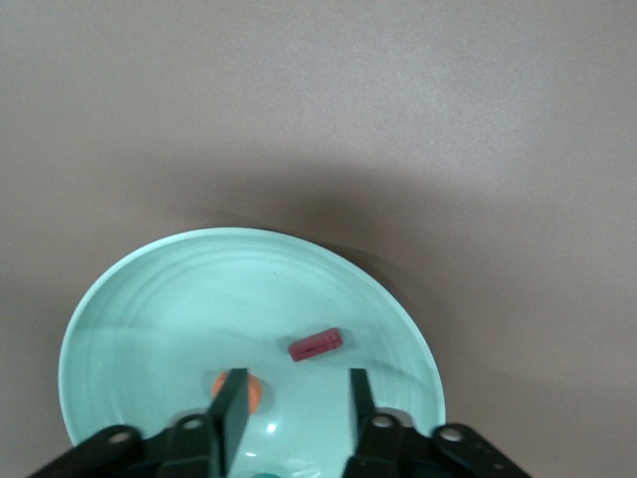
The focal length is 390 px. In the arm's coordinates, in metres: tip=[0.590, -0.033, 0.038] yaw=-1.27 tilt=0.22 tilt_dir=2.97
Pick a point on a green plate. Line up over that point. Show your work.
Green plate: pixel (149, 319)
Where the gripper would land: (308, 344)
Offset right in the image: about -0.086 m
Offset up in the image: about 0.011 m
Image right, in the arm's axes = (cos(yaw), sin(yaw)) = (cos(-1.27), sin(-1.27)) = (0.296, -0.955)
Image up, in the arm's axes = (-sin(yaw), cos(yaw)) = (0.955, 0.296)
Move = offset right * image right + offset up * image up = -0.086 * (0.296, -0.955) + 0.011 * (0.955, 0.296) = (-0.015, 0.085) m
New position = tip + move = (0.590, -0.033) + (-0.015, 0.085) = (0.575, 0.052) m
Length of the move = sqrt((-0.015)^2 + 0.085^2) = 0.086 m
Lined up before moving (within 0.02 m)? 0.086 >= 0.02, so no
